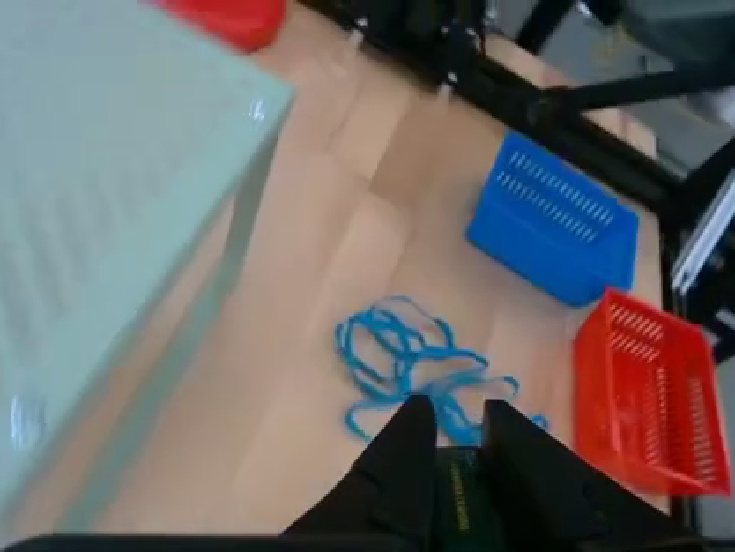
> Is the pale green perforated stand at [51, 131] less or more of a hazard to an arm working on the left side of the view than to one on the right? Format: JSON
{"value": "more"}
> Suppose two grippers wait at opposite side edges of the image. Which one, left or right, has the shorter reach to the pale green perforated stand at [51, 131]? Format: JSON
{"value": "left"}
